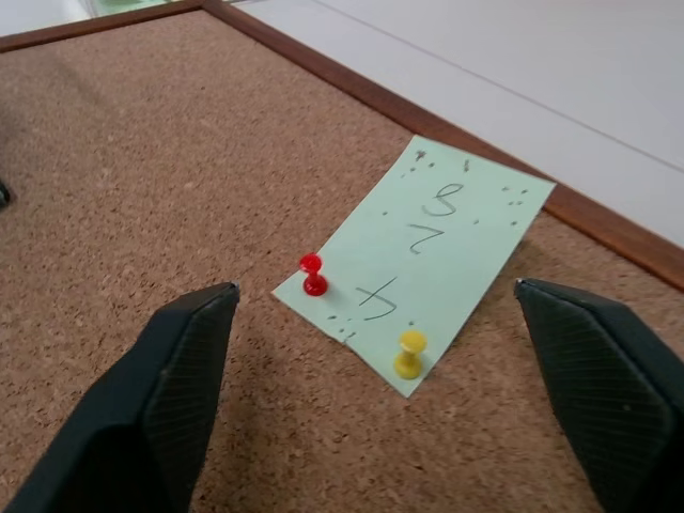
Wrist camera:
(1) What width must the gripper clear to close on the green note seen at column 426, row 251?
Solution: 5.1 centimeters
